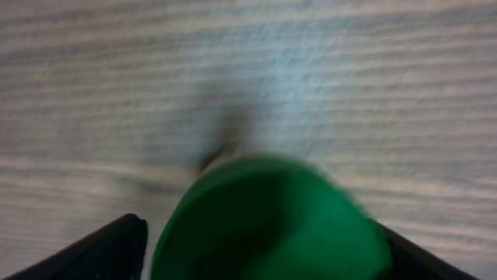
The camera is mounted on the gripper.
From the end effector fingertips to the green-lidded jar at (266, 224) it is three centimetres.
